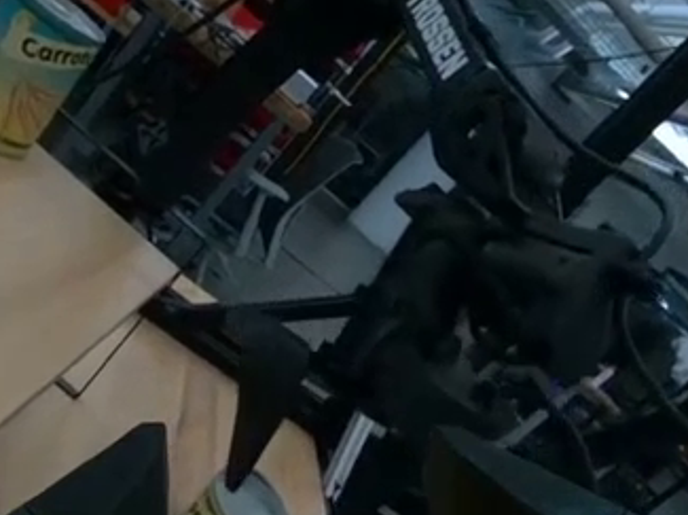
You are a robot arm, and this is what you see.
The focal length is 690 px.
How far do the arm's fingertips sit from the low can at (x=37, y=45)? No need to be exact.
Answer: 0.39 meters
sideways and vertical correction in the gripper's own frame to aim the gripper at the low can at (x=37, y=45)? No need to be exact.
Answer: 0.14 meters to the left, 0.08 meters up
